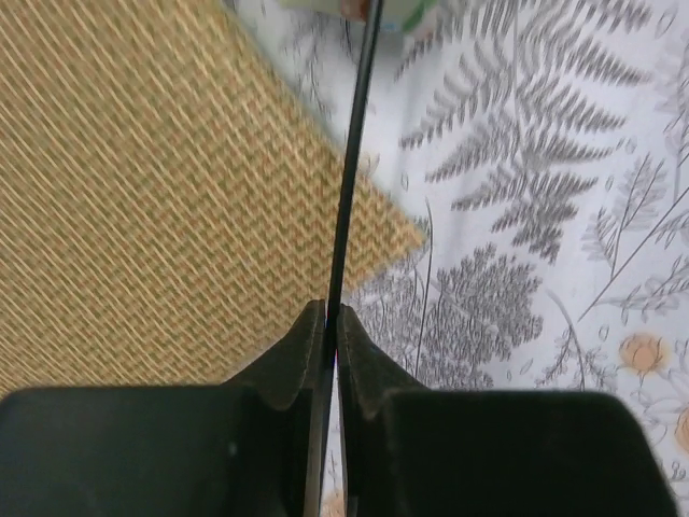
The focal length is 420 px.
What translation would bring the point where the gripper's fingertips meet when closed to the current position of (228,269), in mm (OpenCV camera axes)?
(-51, -14, 58)

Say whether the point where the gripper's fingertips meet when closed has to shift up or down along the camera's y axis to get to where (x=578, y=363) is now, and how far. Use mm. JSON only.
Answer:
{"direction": "down", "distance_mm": 32}

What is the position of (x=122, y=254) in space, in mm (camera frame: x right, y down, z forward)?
(-108, -4, 212)

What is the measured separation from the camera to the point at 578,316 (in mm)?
200

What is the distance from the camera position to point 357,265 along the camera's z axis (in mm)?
205

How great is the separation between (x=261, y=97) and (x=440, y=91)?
0.254 ft

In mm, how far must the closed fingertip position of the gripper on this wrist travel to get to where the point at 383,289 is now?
69

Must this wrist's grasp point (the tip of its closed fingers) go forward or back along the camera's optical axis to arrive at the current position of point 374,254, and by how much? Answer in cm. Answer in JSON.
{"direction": "forward", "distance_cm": 5.3}

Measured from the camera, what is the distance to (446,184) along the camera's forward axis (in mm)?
193

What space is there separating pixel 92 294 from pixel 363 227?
0.490 ft

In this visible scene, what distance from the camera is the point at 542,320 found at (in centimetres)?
20.4

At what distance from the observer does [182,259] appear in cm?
20.8

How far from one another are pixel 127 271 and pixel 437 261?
15.6 centimetres

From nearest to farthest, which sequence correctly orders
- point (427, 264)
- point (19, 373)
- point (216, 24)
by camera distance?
point (216, 24) → point (427, 264) → point (19, 373)

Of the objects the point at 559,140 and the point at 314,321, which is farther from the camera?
the point at 559,140

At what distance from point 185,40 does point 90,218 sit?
9.8cm

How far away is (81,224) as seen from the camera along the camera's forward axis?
210 millimetres

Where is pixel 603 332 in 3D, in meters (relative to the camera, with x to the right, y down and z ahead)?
(0.128, 0.034, 0.201)

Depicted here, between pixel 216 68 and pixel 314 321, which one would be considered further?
pixel 216 68

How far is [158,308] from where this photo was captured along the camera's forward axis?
0.220 metres

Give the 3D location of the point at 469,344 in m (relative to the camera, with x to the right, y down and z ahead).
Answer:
(0.068, 0.041, 0.214)

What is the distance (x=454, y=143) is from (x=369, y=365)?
131 millimetres

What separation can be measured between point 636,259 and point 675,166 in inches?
1.64

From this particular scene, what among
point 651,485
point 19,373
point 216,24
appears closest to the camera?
point 651,485

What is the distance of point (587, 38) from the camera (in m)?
0.167

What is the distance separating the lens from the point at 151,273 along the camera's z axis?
0.698 feet
